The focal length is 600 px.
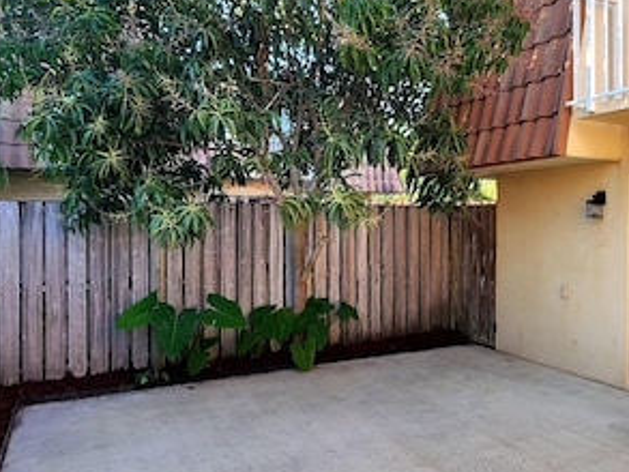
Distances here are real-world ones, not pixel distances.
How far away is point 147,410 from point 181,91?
274 cm

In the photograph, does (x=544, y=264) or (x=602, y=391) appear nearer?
(x=602, y=391)

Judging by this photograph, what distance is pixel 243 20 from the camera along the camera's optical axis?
560cm

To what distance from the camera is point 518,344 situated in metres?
6.94

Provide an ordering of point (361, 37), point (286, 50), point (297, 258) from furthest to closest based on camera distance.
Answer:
point (297, 258) → point (286, 50) → point (361, 37)

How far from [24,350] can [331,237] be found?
3.39m

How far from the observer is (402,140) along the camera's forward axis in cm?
552

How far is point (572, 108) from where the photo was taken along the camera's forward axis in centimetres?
513

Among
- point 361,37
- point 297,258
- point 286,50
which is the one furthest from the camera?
point 297,258

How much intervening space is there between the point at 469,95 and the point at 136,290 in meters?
4.12

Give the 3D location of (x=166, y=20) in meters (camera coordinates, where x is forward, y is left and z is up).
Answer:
(5.34, 1.23, 1.84)

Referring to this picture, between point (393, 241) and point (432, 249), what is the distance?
0.64 m

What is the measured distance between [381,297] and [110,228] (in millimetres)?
3319

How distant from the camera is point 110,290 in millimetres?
6615

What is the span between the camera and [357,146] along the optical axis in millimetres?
5349

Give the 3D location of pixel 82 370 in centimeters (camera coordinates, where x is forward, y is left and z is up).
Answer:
(656, 227, -134)

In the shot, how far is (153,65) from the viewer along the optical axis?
523 cm

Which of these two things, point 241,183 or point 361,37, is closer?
point 361,37

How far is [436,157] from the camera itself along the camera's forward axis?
6.02 metres

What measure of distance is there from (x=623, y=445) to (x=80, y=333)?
16.9ft

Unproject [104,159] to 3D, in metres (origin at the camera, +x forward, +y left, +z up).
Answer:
(5.34, 1.71, 0.64)

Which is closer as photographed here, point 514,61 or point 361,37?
point 361,37

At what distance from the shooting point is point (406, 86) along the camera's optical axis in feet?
18.8
